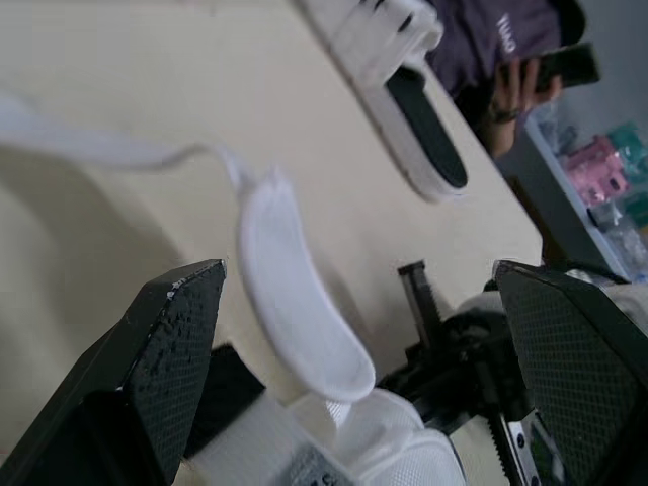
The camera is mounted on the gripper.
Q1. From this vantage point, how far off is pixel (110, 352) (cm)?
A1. 6 cm

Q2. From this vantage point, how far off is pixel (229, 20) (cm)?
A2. 25 cm

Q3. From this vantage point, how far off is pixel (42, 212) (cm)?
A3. 13 cm

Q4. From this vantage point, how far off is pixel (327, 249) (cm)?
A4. 22 cm

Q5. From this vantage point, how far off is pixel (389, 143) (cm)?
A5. 34 cm

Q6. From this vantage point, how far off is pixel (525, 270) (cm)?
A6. 9 cm

